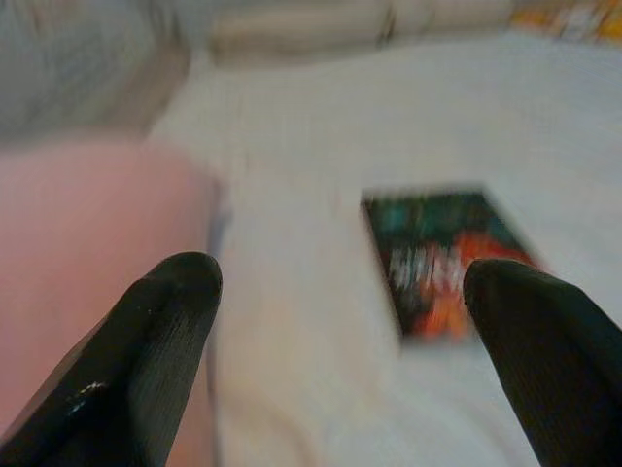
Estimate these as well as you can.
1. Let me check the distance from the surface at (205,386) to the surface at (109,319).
approximately 24.4 cm
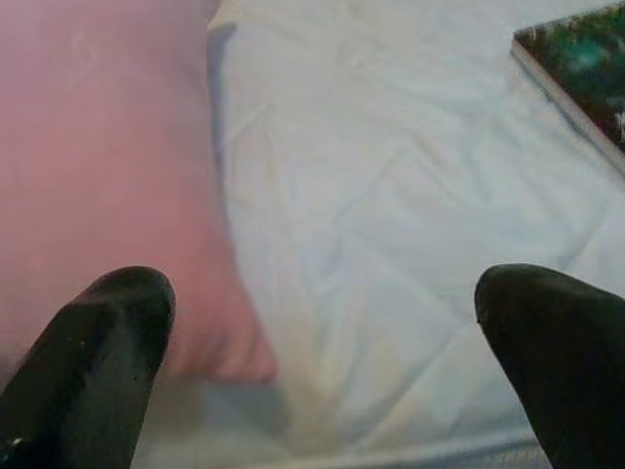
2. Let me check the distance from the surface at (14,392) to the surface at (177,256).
approximately 15.2 cm
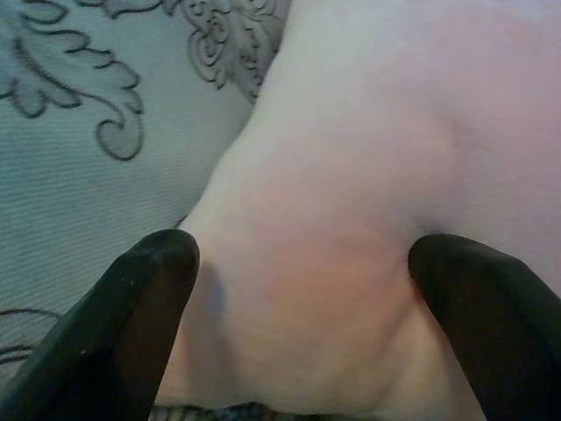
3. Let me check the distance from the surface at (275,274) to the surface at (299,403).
approximately 4.3 cm
